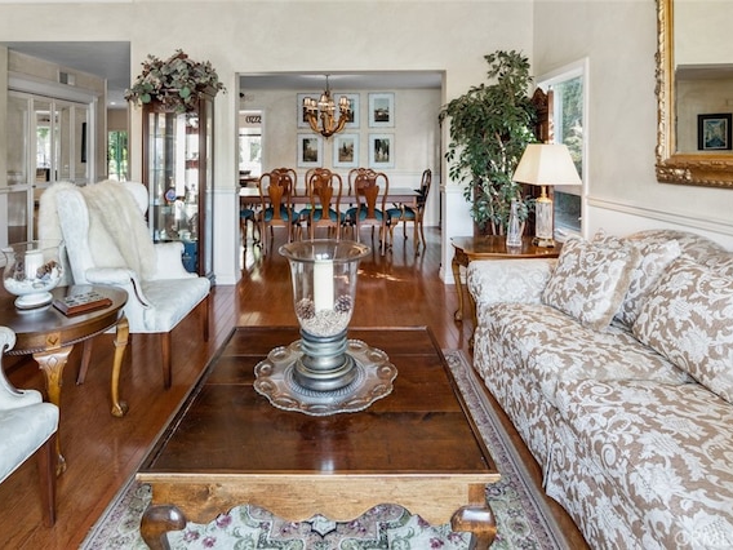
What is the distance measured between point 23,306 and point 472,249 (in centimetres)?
262

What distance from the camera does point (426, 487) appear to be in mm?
1276

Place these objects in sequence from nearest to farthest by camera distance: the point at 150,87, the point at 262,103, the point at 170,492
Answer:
the point at 170,492
the point at 150,87
the point at 262,103

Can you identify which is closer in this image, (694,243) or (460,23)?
(694,243)

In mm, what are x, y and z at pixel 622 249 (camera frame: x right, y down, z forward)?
(1140, -112, 2348)

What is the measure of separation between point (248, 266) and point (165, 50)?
248 centimetres

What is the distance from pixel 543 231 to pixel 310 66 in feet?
9.03

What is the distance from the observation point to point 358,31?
196 inches

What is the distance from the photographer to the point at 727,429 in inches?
55.6

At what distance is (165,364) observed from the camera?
272 centimetres

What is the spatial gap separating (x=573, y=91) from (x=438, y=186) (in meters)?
6.29

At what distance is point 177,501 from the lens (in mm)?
1280

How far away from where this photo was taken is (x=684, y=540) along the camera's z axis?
1.08 m

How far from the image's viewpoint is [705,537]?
3.47 ft

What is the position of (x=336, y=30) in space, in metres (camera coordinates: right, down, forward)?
(-0.29, -2.34, 4.98)

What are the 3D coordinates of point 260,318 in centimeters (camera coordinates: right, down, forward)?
(-85, 34, 413)

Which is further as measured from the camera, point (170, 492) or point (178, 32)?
point (178, 32)

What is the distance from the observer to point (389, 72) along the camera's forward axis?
5.16 m

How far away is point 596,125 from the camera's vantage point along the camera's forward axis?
3.62 m

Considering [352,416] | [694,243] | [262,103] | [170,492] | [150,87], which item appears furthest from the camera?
[262,103]

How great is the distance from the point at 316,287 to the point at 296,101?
29.5 ft

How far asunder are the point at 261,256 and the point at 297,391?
18.0 feet

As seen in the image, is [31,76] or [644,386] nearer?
[644,386]
